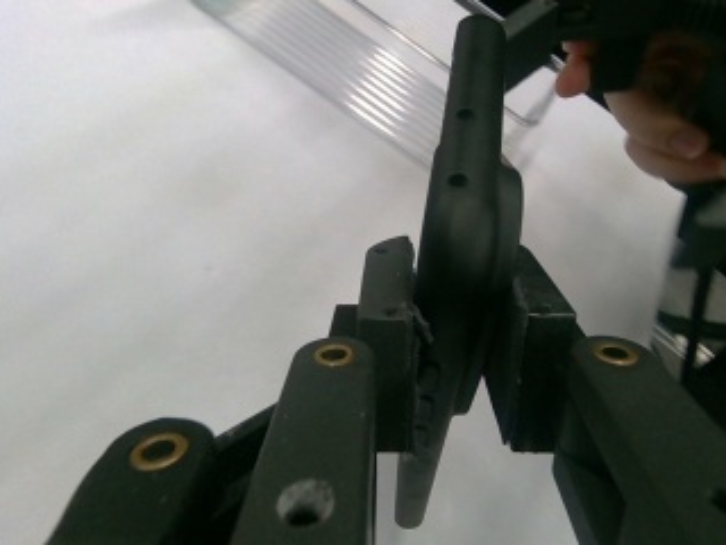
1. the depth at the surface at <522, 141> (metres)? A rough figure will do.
0.40
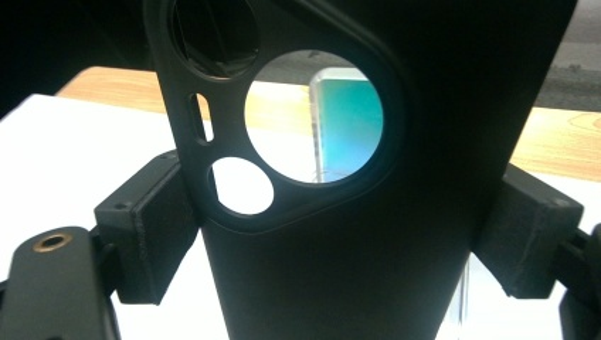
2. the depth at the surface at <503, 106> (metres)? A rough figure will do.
0.07
